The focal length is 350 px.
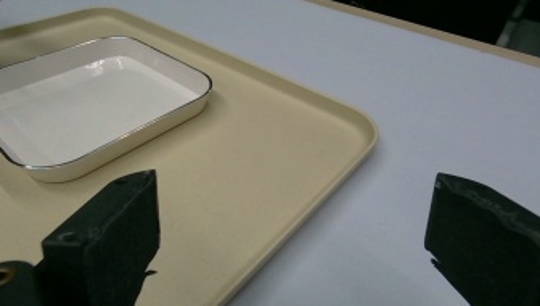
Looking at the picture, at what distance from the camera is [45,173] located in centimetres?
21.2

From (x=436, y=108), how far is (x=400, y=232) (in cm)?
14.7

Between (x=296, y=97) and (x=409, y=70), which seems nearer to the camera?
(x=296, y=97)

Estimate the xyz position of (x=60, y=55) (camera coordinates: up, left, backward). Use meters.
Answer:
(0.089, 0.192, -0.314)

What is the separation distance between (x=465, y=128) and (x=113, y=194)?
28.6cm

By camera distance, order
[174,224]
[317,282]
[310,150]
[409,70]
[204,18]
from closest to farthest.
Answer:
[317,282], [174,224], [310,150], [409,70], [204,18]

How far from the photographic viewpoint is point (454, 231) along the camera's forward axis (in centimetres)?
8.5

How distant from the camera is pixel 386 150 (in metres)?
0.26

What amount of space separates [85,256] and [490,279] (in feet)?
0.27

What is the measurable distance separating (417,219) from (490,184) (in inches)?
2.69

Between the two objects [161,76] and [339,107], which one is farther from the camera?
[161,76]

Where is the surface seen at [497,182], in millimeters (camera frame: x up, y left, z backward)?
(-20, -154, -241)

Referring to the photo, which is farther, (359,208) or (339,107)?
(339,107)

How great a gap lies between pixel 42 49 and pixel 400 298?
1.297ft

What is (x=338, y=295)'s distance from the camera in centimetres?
17.4

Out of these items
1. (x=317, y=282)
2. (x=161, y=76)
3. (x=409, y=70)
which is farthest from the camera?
(x=409, y=70)

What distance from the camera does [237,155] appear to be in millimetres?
246

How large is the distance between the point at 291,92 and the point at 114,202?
0.785 ft

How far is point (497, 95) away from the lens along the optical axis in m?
0.33

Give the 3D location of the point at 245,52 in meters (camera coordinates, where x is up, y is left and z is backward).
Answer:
(0.105, 0.026, -0.368)

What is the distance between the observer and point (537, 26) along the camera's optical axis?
3.660 ft

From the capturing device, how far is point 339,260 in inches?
7.48

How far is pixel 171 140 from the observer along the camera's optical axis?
0.26 metres
